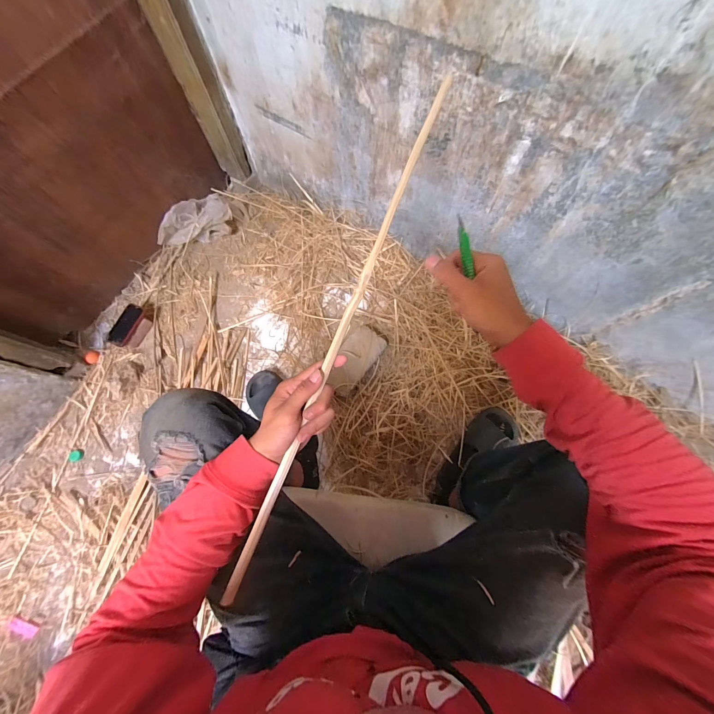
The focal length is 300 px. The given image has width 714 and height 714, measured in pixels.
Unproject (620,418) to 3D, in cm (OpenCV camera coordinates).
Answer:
(25.0, 5.9, 28.9)

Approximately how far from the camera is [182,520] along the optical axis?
0.352m

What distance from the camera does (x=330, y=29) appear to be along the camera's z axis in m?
0.580

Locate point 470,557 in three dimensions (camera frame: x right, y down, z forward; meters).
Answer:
(0.161, 0.286, 0.433)

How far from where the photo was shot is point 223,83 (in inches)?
33.07

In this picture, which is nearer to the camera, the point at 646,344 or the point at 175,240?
the point at 646,344

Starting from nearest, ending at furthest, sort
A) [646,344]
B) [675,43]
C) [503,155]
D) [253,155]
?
1. [675,43]
2. [503,155]
3. [646,344]
4. [253,155]

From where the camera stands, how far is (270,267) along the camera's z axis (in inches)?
40.38

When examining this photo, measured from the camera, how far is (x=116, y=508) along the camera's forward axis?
2.700 ft

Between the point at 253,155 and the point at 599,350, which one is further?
the point at 253,155

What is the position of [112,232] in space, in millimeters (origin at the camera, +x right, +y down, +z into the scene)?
(-723, -369, 899)

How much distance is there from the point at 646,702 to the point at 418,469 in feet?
2.101

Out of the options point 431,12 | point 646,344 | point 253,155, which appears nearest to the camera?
point 431,12

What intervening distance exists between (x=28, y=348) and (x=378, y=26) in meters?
1.097

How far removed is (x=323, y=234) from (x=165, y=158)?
0.509 metres

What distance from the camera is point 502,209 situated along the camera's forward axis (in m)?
0.684

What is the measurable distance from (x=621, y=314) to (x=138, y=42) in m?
1.333

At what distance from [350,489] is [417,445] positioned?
8.58 inches

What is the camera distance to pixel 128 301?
1002 millimetres

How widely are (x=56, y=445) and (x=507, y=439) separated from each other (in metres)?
1.271

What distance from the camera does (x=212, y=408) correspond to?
418 millimetres

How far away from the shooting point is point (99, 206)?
0.837m

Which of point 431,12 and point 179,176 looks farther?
point 179,176
